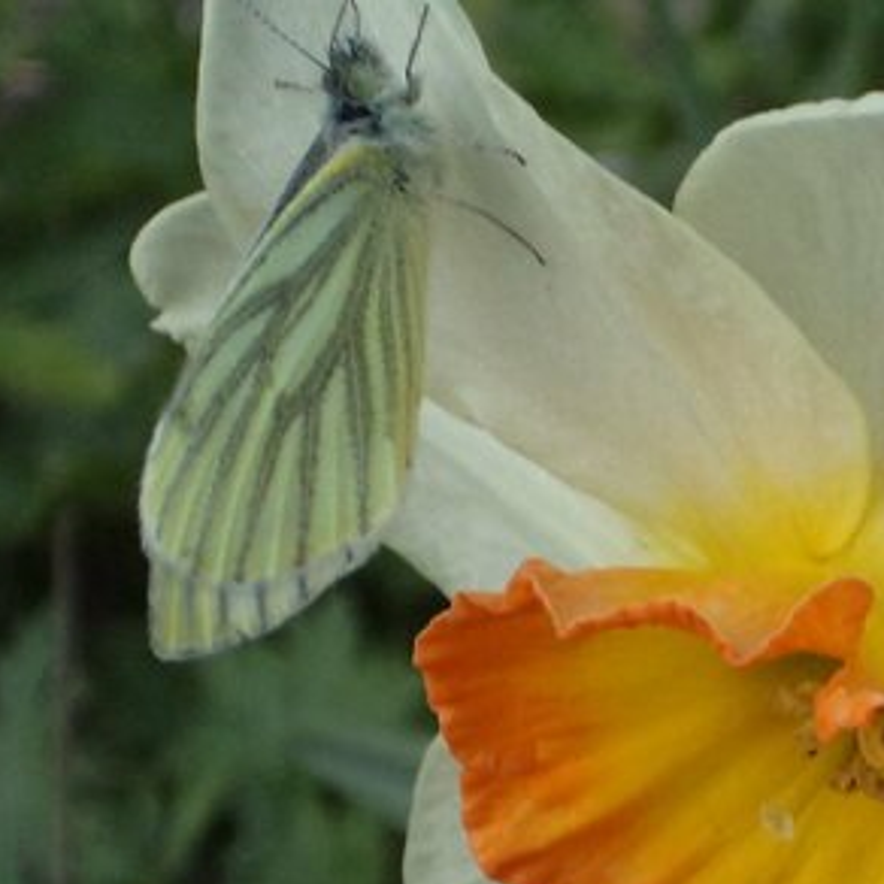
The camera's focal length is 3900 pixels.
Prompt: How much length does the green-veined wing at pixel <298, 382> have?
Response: about 27 mm

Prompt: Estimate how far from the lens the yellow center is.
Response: about 170 mm

